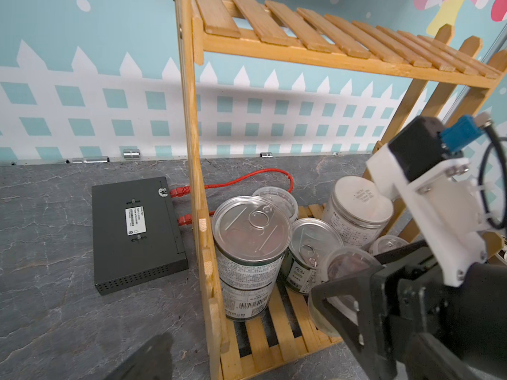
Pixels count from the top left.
Query: Lateral offset direction of the white-lidded jar at (357, 210) relative to the TCP: left or right?
Result: right
Query: Does the ray from the fingers go within 4 cm of the small tin at (316, 239)? Return a boolean.
Result: false
Query: What distance along the pointing axis separates the jaws from the black box at (138, 245) (cm)? Just the number.
Result: 20.0
